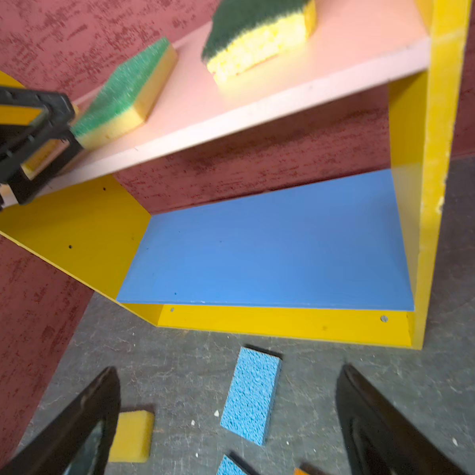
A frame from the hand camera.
Q: A puck slides from the thick yellow sponge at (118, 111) horizontally toward the right border of the image. Will it go over the image's central vertical line?
A: yes
Q: Would you disagree or agree that, from the camera's view, the thick yellow sponge is not on the gripper's left?
A: disagree
